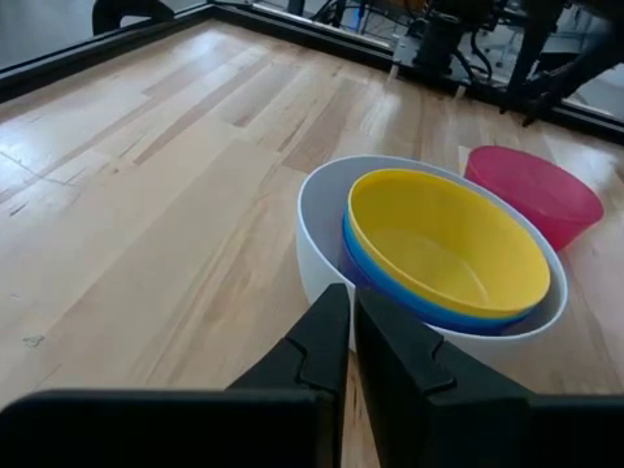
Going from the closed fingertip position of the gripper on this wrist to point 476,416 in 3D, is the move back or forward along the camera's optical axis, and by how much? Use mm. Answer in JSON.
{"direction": "back", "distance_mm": 66}

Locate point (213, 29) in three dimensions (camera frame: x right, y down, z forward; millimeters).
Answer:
(-154, -320, 660)

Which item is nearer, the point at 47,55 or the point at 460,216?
the point at 460,216

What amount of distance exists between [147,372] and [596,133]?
0.752 meters

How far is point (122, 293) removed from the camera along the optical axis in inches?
9.36

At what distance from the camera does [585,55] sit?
0.273 m

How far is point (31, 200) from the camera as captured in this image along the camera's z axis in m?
0.278

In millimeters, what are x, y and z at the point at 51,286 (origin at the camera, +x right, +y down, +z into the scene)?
(-143, 29, 230)

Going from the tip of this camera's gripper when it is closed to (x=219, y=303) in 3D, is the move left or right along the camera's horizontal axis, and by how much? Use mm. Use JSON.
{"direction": "left", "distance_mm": 66}

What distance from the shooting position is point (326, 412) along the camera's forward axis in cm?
4.1

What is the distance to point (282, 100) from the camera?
1.636 ft

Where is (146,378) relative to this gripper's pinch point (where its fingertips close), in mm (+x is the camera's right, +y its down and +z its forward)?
(-91, 50, 93)

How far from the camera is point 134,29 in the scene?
552 millimetres

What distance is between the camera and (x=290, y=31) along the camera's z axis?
689 millimetres

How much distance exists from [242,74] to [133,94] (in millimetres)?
156

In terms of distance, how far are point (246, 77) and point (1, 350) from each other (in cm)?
42.5

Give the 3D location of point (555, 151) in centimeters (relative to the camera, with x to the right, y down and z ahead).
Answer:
(33.9, -11.5, 58.0)

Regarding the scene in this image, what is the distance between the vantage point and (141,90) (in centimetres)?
43.8

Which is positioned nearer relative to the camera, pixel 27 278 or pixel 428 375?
pixel 428 375

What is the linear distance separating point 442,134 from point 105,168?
1.284 ft

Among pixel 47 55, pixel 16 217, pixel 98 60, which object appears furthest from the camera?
pixel 98 60

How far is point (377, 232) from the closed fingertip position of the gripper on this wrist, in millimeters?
180

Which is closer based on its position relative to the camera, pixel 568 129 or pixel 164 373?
pixel 164 373

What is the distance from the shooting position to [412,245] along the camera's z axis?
0.298 m

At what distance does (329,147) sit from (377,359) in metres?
0.369

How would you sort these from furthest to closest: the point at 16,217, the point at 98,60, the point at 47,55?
the point at 98,60 > the point at 47,55 > the point at 16,217

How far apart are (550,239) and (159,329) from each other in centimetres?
31.6
